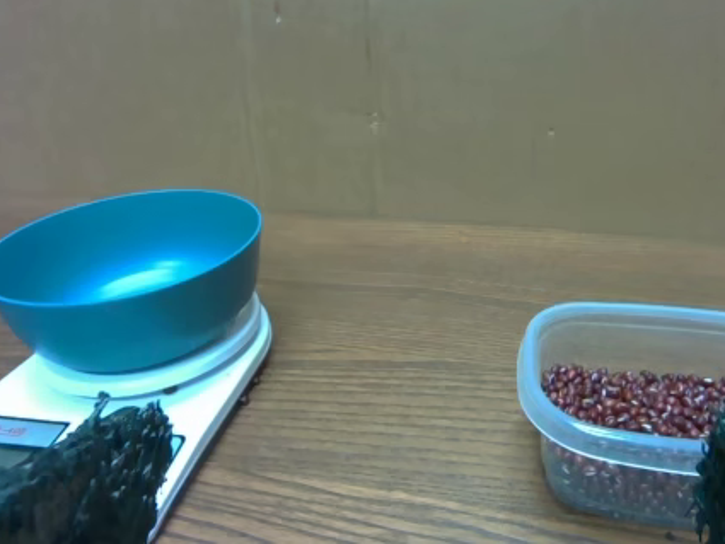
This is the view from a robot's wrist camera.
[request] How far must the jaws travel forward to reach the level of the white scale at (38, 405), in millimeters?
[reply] I'd say 187 mm.
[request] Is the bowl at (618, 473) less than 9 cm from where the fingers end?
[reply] Nope.
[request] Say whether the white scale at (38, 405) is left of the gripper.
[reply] Yep.
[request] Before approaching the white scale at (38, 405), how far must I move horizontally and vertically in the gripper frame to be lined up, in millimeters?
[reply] The gripper should go 246 mm left and 162 mm down.
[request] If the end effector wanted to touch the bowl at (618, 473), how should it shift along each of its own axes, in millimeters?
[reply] Measured from the fingertips in the gripper's frame, the bowl at (618, 473) lies 83 mm right, 139 mm down and 119 mm forward.
